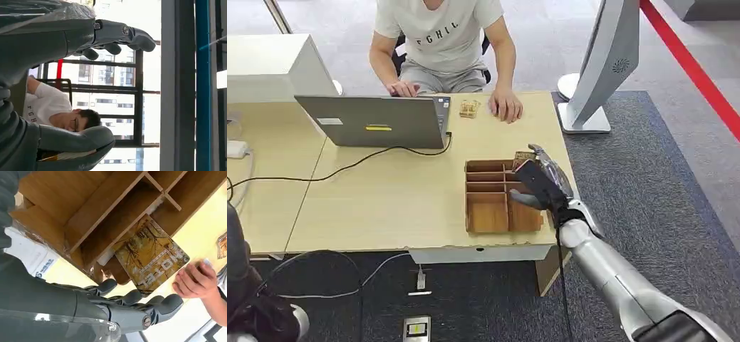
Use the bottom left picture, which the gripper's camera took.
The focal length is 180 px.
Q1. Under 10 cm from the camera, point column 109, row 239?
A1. No

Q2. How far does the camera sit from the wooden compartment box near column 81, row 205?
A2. 23.7 cm

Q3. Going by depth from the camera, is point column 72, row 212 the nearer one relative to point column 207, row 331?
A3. Yes

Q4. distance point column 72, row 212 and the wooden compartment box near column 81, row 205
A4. 1.4 cm

